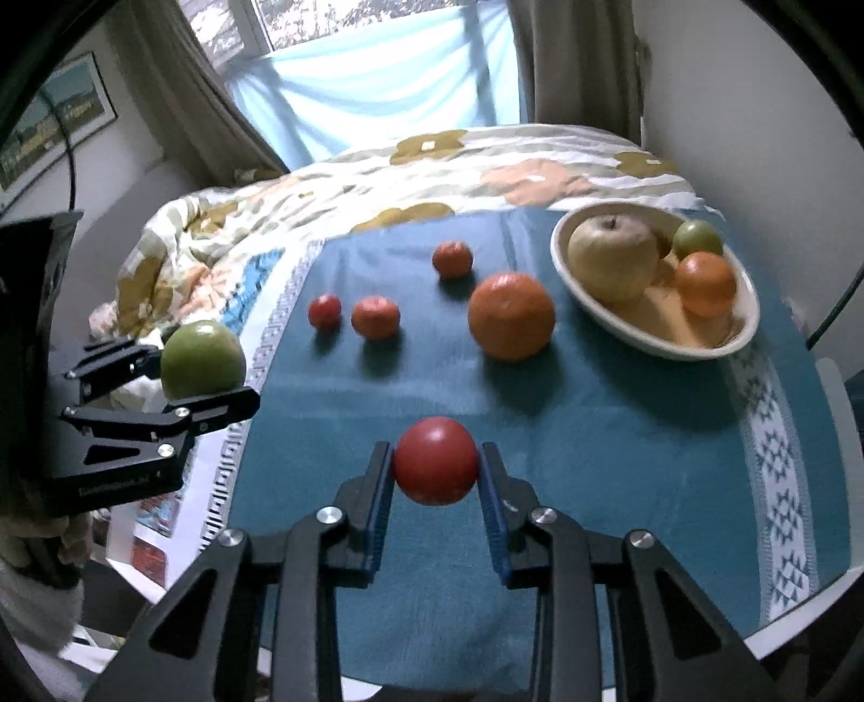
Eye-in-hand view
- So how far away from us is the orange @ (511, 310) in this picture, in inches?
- roughly 7.9 in
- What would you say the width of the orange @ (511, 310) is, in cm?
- roughly 5.7 cm
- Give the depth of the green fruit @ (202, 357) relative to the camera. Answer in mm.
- roughly 134 mm
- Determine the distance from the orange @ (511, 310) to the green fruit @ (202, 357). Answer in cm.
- roughly 17.8 cm
